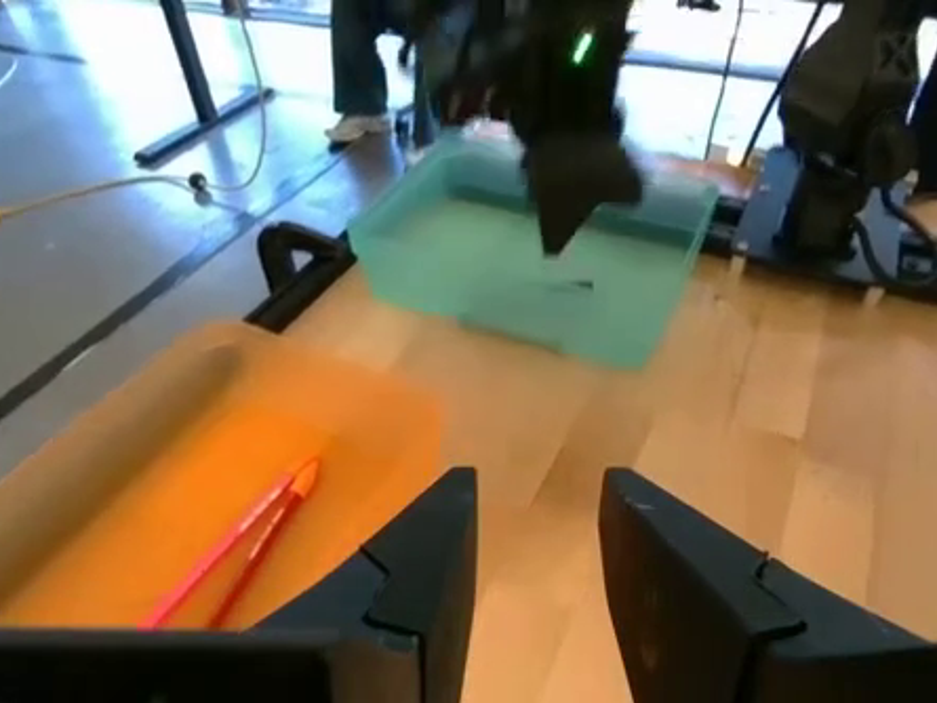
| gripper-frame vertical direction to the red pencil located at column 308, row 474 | down |
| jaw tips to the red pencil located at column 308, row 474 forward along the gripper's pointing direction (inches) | 11.2 |
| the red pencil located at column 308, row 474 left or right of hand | left |
